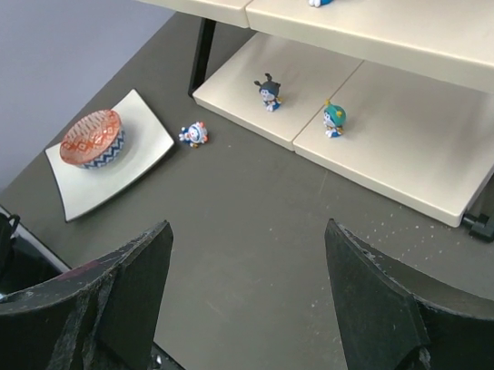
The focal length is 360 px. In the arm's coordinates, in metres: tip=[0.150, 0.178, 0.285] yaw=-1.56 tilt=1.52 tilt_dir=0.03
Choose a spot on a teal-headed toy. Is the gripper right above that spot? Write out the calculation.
Teal-headed toy: pixel (334, 114)
Where the gripper would land: (334, 355)
Offset right in the picture ≈ 0.045 m
Offset up in the picture ≈ 0.263 m
Picture right, in the arm's axes = (cos(yaw), sin(yaw)) = (cos(-1.56), sin(-1.56)) = (0.011, -1.000)
Picture up, in the arm's axes = (-sin(yaw), cos(yaw)) = (1.000, 0.011)
Move = offset right * picture right + offset up * picture up = 0.045 * (0.011, -1.000) + 0.263 * (1.000, 0.011) = (0.263, -0.042) m
Target = tip + move = (0.150, 0.178) + (0.263, -0.042) = (0.413, 0.136) m
Length of the move = sqrt(0.263^2 + (-0.042)^2) = 0.266 m
Lined up (within 0.02 m)? 0.266 >= 0.02, so no
